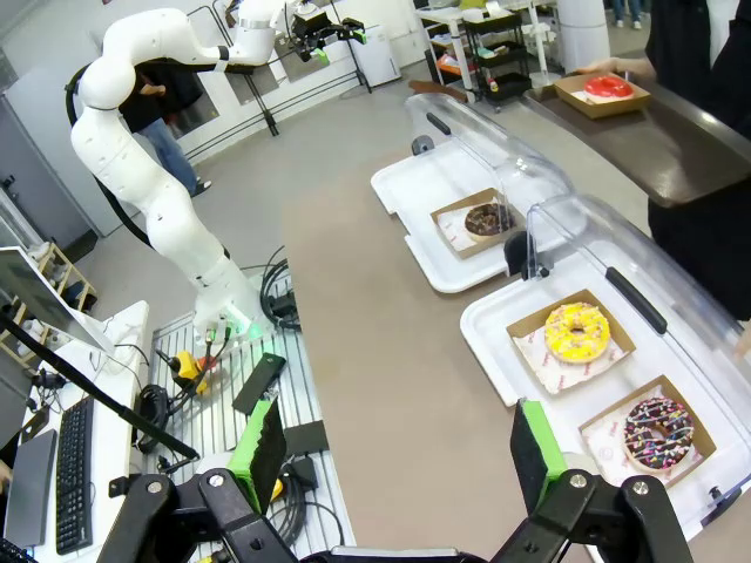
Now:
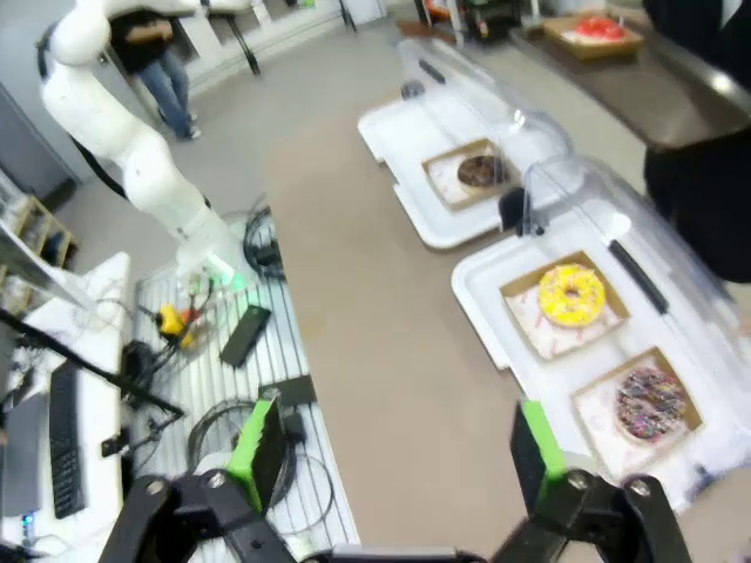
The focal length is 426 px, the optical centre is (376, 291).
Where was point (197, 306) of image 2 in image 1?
[213, 354]
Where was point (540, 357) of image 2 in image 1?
[547, 392]
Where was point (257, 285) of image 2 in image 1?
[272, 335]
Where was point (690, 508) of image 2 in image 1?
[706, 533]
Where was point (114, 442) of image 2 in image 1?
[122, 484]
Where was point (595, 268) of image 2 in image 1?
[600, 305]
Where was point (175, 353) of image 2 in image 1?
[189, 399]
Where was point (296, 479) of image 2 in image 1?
[305, 526]
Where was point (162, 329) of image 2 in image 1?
[178, 374]
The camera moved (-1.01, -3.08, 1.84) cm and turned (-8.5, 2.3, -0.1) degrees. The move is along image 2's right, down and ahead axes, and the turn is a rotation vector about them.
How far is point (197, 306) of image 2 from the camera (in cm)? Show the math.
In image 1: (213, 354)
Lens distortion: too large to triangulate
Depth by eye ≈ 93.0 cm
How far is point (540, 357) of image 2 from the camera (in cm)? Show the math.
In image 1: (547, 392)
Lens distortion: too large to triangulate
Depth by eye ≈ 52.6 cm
